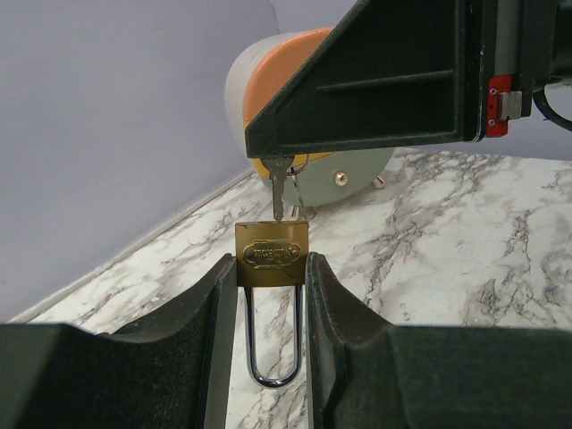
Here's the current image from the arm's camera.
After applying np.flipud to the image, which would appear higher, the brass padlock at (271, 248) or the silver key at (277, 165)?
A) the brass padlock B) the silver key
A) the brass padlock
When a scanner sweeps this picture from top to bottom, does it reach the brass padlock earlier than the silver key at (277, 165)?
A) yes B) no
B) no
